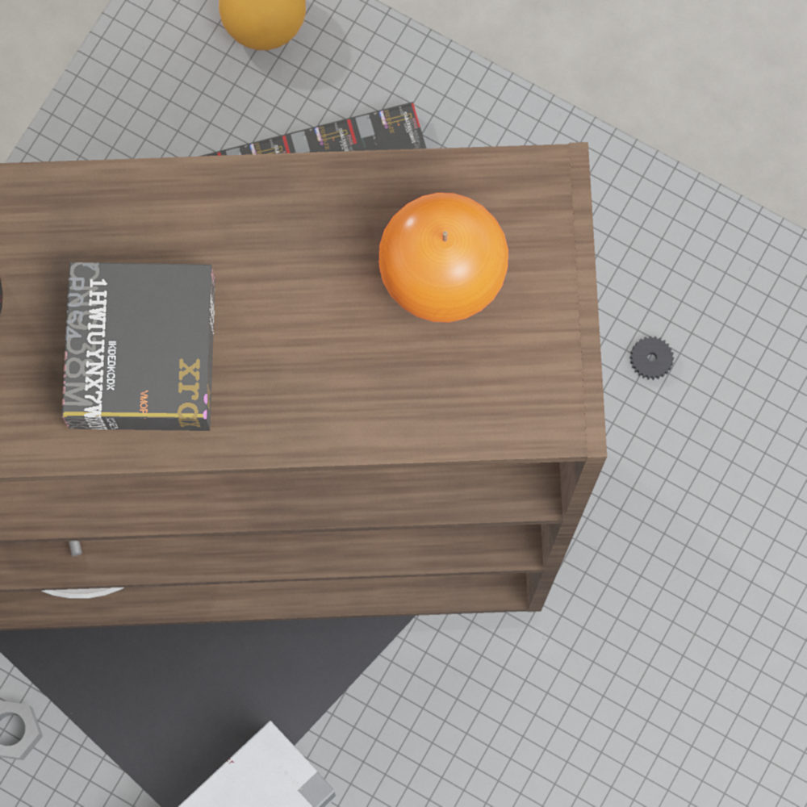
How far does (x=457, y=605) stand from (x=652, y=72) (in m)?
1.110

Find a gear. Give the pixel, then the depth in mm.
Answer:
(655, 350), 1757 mm

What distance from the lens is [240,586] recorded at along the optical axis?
5.606 feet

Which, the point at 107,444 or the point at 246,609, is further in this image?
the point at 246,609

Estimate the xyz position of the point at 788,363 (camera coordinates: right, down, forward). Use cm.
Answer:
(29.1, -3.0, 176.2)

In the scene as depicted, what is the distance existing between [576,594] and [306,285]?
566 millimetres

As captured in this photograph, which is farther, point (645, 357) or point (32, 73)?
point (32, 73)

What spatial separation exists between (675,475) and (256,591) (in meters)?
0.324

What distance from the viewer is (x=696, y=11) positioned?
2.671m

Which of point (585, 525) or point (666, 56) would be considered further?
point (666, 56)

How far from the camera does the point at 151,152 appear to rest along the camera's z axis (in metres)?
1.799

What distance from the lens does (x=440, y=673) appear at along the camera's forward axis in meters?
1.705

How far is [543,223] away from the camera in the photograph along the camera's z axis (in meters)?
1.232

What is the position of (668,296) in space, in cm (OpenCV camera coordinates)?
(20.2, -8.1, 177.4)

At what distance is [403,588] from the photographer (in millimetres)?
1709

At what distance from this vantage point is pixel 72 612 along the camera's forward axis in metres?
1.703

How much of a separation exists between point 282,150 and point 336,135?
0.043 metres

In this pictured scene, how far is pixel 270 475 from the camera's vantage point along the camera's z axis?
4.512 feet
